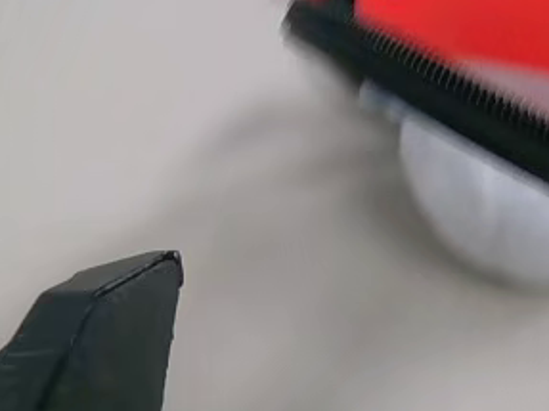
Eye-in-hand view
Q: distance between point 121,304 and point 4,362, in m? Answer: about 0.015 metres
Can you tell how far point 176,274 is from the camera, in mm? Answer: about 106 millimetres
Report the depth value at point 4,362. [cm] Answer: about 7.1 centimetres
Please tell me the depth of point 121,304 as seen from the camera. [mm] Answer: about 83 millimetres
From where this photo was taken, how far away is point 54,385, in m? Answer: about 0.068 metres
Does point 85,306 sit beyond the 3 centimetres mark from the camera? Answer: yes
